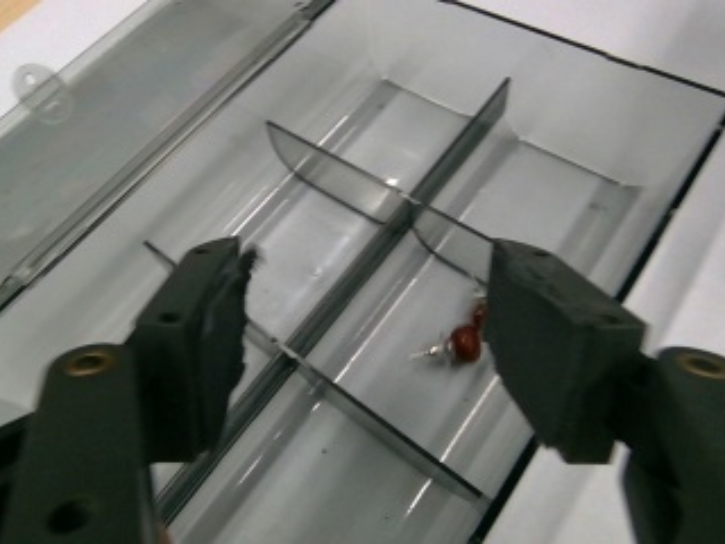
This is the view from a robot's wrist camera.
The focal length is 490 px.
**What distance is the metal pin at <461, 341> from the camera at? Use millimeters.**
Roughly 148 mm.

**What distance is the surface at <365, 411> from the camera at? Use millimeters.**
Roughly 123 mm.

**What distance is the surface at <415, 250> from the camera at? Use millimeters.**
Roughly 171 mm.

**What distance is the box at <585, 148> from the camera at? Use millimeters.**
Roughly 180 mm.

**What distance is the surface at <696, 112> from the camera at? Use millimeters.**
Roughly 143 mm.

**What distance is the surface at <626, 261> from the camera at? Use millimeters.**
Roughly 165 mm.

